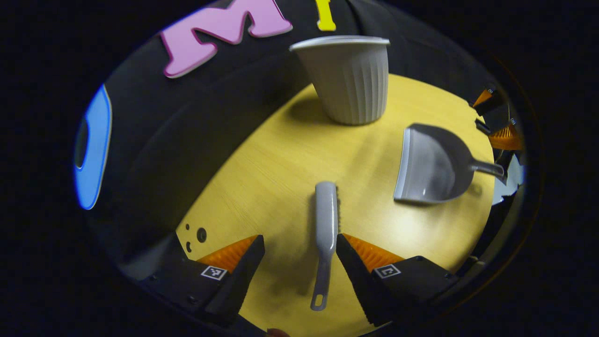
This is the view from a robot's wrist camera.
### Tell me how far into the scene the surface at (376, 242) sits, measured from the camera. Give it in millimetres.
Close to 191 millimetres.

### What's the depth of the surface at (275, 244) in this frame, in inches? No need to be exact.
Roughly 9 inches from the viewpoint.

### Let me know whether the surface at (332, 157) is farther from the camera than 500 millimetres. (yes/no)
no

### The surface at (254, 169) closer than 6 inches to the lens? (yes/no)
no

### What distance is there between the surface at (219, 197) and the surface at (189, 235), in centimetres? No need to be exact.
About 19 centimetres apart.

